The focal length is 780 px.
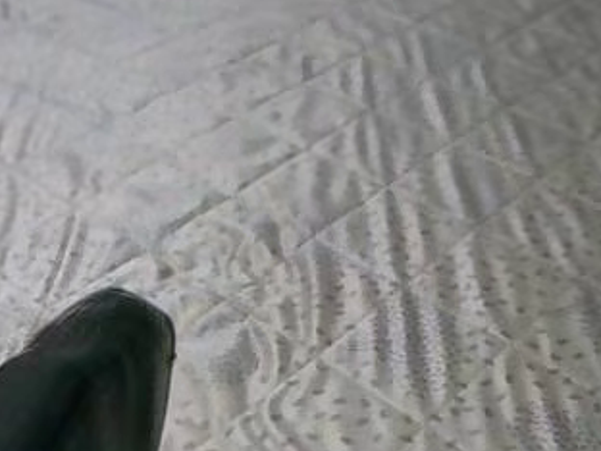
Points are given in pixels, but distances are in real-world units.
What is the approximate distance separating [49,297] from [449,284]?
0.309 meters

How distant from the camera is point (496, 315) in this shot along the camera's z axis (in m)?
0.570

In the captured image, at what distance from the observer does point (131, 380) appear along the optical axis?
85mm

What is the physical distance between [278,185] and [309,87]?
0.172m

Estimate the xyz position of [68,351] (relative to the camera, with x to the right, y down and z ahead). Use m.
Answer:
(-0.022, 0.012, 0.077)

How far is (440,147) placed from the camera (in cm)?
74.4

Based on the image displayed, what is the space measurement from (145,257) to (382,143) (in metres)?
0.252

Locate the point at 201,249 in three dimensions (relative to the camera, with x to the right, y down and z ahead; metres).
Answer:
(-0.080, 0.021, 0.651)

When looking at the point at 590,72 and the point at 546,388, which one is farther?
the point at 590,72

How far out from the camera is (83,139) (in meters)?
0.792

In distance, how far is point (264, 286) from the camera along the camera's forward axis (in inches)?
24.11

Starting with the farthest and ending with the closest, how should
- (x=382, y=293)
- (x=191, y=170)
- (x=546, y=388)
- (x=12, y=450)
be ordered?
(x=191, y=170) > (x=382, y=293) > (x=546, y=388) > (x=12, y=450)

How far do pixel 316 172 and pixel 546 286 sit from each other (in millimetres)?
238

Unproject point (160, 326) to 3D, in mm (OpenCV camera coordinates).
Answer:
(-17, 13, 100)

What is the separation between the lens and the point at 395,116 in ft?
2.591

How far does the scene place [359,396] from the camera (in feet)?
1.707

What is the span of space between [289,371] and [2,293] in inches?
9.59

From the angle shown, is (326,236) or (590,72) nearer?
(326,236)

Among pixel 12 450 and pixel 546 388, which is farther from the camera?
pixel 546 388

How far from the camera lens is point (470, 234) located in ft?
2.111

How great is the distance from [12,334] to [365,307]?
10.31 inches

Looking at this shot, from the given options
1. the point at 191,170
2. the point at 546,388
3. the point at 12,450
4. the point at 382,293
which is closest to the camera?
the point at 12,450

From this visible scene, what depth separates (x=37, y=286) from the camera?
63.2 cm
